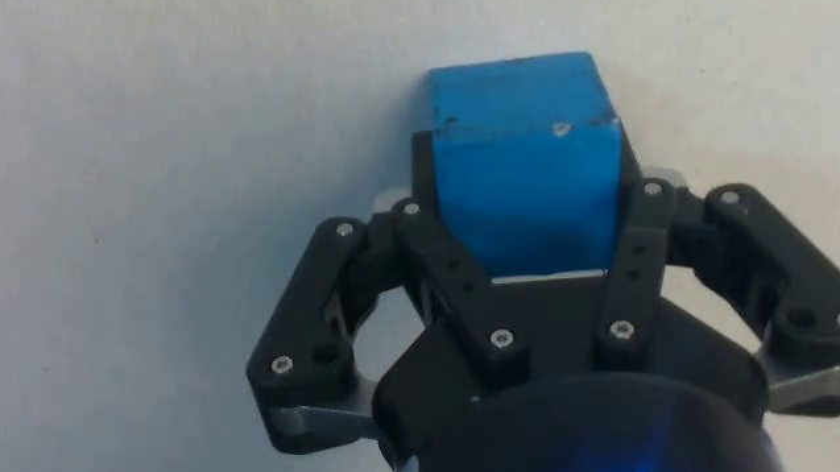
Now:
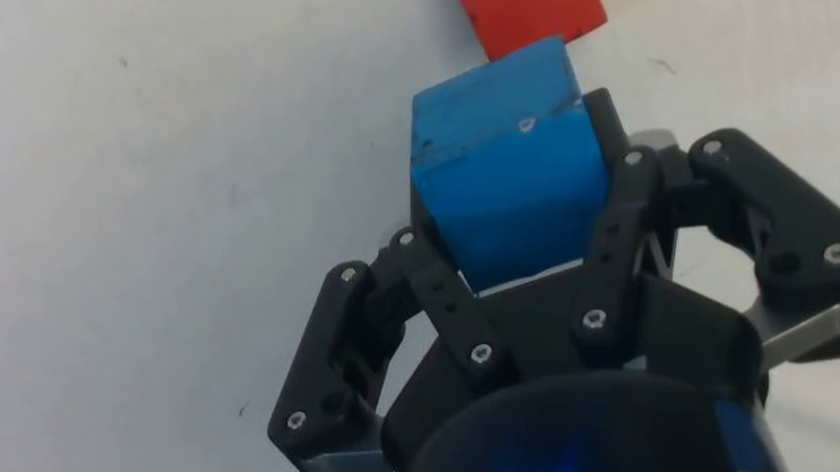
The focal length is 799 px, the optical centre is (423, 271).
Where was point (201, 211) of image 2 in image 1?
out of view
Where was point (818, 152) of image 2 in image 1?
out of view
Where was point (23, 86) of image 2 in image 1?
out of view
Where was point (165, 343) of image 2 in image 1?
[268, 145]
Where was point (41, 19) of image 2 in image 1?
out of view
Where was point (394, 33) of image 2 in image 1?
out of view
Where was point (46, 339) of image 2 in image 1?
[45, 52]
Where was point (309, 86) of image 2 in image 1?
out of view
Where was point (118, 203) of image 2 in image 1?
out of view
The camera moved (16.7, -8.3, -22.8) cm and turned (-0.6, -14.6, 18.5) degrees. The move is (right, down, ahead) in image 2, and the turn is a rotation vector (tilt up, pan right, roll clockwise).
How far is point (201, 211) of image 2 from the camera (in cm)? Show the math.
Same point in image 1: out of view, so can't triangulate
Estimated depth ≈ 44.2 cm
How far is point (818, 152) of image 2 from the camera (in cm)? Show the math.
Same point in image 1: out of view, so can't triangulate
Estimated depth ≈ 42.2 cm
